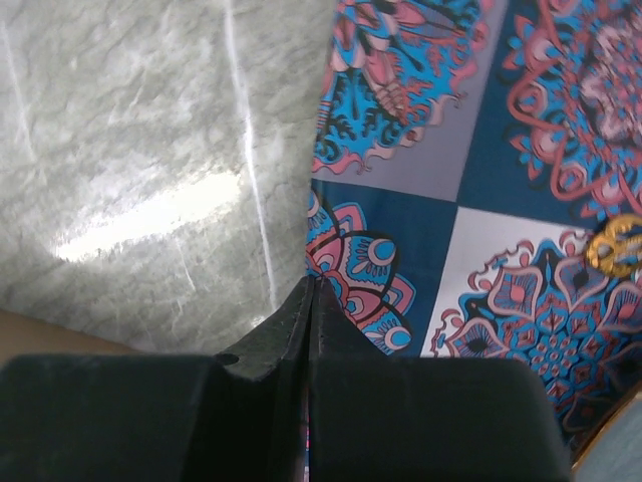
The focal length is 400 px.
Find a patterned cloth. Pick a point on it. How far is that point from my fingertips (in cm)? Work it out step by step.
Where the fingertips would meet: pixel (314, 288), depth ≈ 14.9 cm
Patterned cloth: pixel (479, 125), depth ≈ 14.3 cm
Ahead = object depth − fingertip depth = 14.3 − 14.9 = -0.6 cm
Right of the fingertips ≈ 6.0 cm
Down from the fingertips ≈ -6.0 cm
Total distance = √(ahead² + right² + down²) = √((-0.6)² + 6.0² + (-6.0)²) = 8.5 cm
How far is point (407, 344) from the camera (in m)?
0.16
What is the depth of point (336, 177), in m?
0.14
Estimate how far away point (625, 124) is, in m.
0.14
